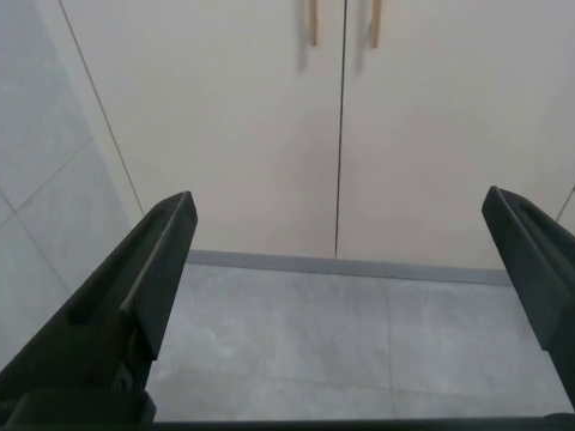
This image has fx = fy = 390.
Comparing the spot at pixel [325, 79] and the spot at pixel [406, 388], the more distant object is the spot at pixel [406, 388].
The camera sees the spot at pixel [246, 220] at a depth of 819 mm.
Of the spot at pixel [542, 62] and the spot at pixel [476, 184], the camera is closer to the spot at pixel [542, 62].
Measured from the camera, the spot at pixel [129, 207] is 838 mm away.
